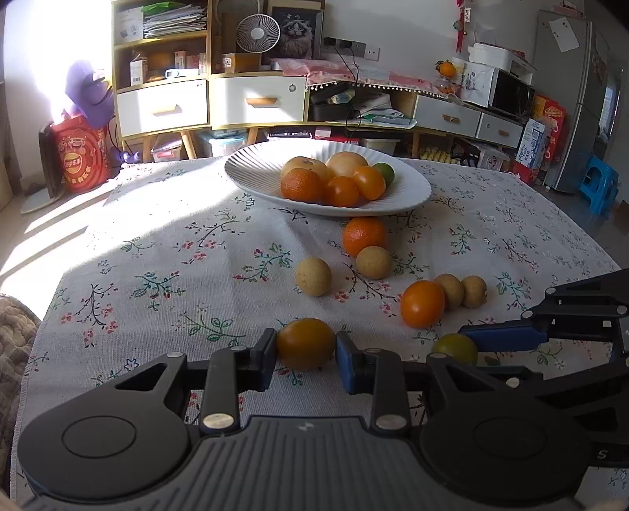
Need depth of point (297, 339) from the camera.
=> 14.1 centimetres
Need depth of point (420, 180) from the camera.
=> 28.2 centimetres
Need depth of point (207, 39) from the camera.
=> 75.9 centimetres
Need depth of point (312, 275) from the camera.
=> 18.8 centimetres
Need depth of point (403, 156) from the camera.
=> 139.9 centimetres
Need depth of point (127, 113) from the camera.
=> 83.3 centimetres
